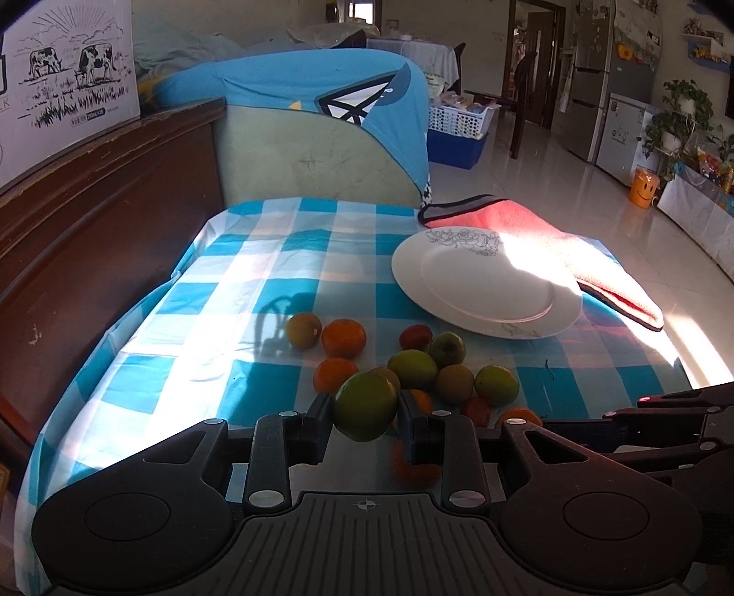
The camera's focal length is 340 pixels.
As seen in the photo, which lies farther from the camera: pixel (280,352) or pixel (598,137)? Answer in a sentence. Looking at pixel (280,352) and pixel (598,137), the one further back is pixel (598,137).
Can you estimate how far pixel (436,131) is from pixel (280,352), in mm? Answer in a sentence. The Euclidean distance from pixel (280,352) to pixel (436,131) measures 1781 mm.
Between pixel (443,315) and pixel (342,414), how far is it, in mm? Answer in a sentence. A string stretched from pixel (342,414) to pixel (443,315) would measure 169 mm.
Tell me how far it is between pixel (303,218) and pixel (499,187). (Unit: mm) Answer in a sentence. The straight-line distance between pixel (303,218) and pixel (499,187) is 1431 mm.
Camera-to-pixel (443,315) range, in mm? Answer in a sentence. Pixel (443,315) lies at roughly 284 mm from the camera.
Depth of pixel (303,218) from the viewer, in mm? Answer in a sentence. The range from the camera to pixel (303,218) is 457 mm.
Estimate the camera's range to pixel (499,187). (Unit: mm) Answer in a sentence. Pixel (499,187) is at a depth of 1557 mm.
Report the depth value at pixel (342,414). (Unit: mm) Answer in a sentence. The depth at pixel (342,414) is 139 mm.
